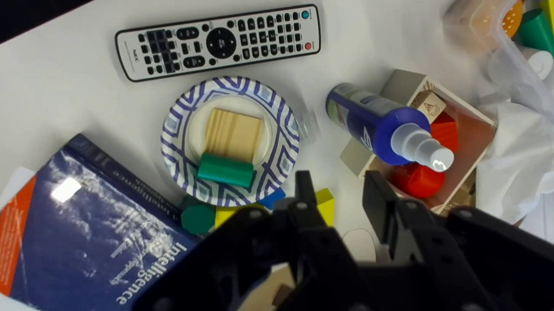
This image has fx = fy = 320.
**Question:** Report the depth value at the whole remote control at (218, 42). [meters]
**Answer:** It's roughly 0.32 m from the lens.

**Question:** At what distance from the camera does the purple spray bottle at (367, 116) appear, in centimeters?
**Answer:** 28 cm.

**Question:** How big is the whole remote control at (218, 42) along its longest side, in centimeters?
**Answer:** It's about 21 cm long.

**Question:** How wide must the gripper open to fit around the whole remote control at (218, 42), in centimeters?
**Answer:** I'd put it at 5 cm.

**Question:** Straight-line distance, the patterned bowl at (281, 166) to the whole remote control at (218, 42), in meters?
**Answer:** Around 0.15 m, point to point.

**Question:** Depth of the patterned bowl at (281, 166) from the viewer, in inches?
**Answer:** It's about 15 in away.

